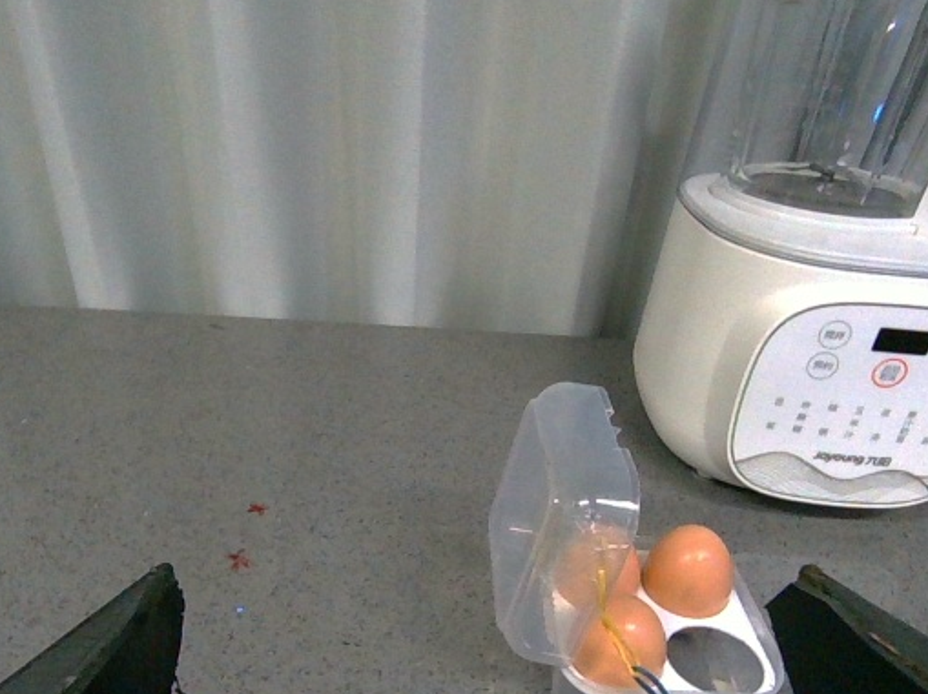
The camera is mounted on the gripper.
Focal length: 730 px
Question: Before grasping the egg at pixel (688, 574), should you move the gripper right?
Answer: Yes

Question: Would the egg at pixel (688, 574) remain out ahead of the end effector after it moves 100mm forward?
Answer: Yes

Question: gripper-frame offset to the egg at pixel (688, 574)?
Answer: 122mm right, then 158mm down, then 187mm forward

